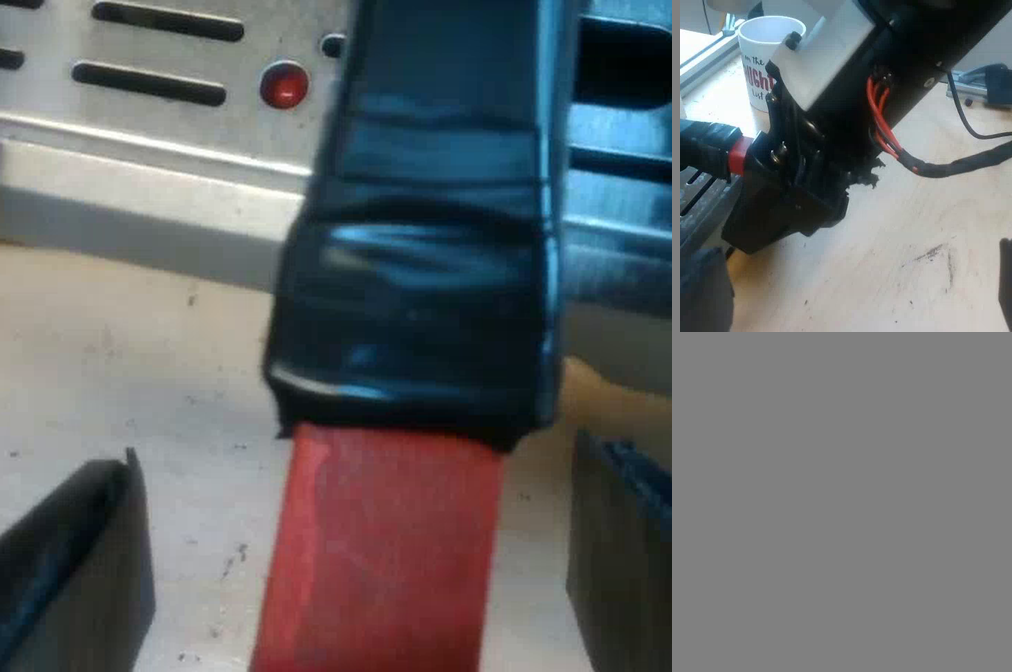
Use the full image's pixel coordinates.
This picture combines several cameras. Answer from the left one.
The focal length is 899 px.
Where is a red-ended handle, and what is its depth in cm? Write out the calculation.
Location: (386, 554)
Edge pixels: (275, 545), (489, 571)
Span in the image = sqrt((489 - 275)^2 + (571 - 545)^2) = 216 px
Actual span ≈ 2.0 cm
Distance from the camera = focal length * actual span / span in the image = 899 * 2.0 / 216 = 8.3 cm
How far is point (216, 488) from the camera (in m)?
0.238
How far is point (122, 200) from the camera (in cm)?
20.4
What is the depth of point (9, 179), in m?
0.209
